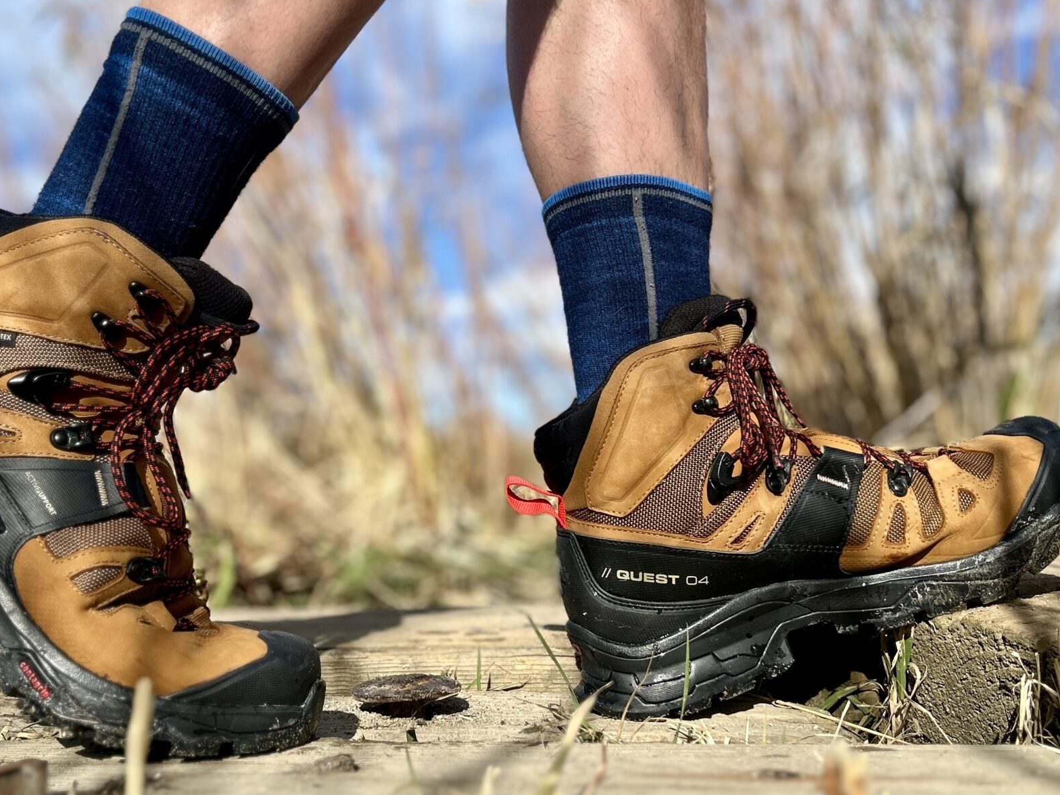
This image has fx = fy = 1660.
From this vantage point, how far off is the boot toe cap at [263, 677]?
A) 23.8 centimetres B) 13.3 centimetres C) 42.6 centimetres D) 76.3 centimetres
D
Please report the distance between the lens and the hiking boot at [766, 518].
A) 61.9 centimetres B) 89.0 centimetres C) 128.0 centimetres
B
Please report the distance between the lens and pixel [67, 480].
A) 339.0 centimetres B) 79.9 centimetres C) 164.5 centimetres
B
